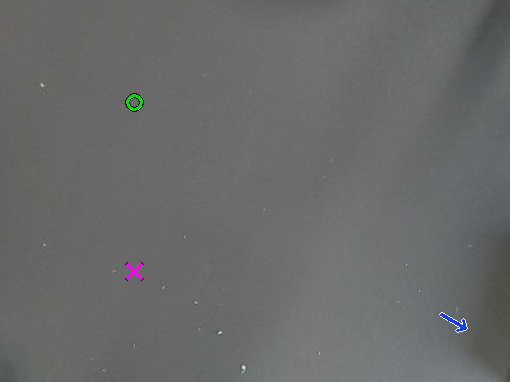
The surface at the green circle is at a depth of 36 centimeters.
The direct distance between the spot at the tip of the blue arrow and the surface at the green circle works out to 26 centimeters.
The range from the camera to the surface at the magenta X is 35 centimeters.
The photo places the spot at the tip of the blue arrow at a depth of 34 centimeters.
